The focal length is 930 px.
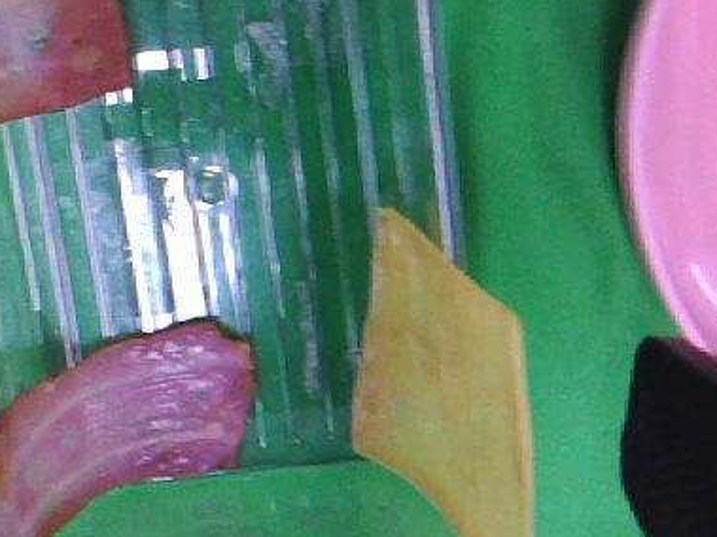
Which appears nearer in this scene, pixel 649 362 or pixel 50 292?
pixel 649 362

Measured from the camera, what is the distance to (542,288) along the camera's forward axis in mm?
301

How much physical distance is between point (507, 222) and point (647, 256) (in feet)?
0.144

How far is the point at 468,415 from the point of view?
0.254m

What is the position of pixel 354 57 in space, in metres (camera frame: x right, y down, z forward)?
(-0.001, -0.063, 0.274)

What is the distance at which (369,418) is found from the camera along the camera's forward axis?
0.300 metres

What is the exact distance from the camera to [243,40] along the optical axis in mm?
270

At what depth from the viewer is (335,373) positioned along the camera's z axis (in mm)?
302

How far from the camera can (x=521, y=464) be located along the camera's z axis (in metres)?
0.233

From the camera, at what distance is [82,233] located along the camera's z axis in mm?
281

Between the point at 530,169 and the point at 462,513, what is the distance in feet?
0.335

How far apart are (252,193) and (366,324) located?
55 mm

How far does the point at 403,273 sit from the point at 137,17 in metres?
0.108

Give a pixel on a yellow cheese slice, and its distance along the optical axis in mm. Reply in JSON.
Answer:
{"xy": [447, 415], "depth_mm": 266}

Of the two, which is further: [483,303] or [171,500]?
[171,500]

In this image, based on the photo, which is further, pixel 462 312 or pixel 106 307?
pixel 106 307

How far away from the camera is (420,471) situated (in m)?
0.286

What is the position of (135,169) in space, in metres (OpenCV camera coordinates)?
(-0.068, -0.030, 0.277)
